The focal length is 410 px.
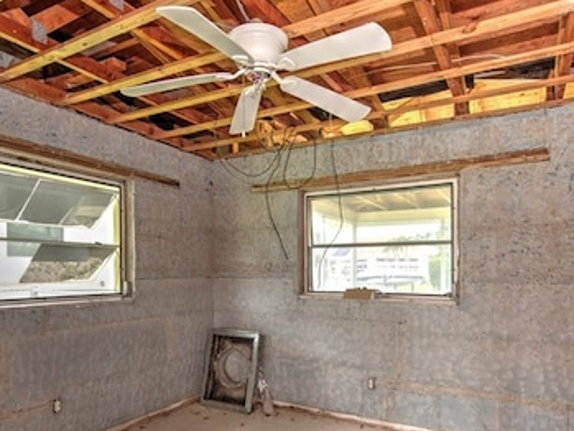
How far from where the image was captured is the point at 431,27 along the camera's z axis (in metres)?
2.07

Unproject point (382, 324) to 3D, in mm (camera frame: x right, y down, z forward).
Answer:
(806, 938, 3336)

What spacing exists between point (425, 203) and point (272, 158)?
4.92 ft

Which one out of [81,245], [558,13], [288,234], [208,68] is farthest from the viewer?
[288,234]

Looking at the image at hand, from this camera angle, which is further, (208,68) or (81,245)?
(81,245)

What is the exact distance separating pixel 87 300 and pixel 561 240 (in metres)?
3.46

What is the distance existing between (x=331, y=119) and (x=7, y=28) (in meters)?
2.16

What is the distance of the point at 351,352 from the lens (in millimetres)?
3434

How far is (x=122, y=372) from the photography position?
3.22 meters

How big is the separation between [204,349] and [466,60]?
3.31m

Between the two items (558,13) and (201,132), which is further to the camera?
(201,132)

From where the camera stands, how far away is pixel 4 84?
2.71m

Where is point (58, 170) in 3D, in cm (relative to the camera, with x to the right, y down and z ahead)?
(-165, -30, 301)

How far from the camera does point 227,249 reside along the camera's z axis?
164 inches

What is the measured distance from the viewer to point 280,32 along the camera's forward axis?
5.85ft

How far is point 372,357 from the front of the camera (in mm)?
3332

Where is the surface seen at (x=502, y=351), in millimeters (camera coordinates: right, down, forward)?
(1588, 1010, 2881)

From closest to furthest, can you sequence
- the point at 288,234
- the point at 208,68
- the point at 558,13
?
the point at 558,13
the point at 208,68
the point at 288,234

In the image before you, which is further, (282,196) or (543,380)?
(282,196)

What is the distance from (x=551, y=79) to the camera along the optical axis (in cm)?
256

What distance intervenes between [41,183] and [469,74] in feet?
10.1

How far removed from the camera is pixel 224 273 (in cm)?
417

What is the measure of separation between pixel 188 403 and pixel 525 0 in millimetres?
3892
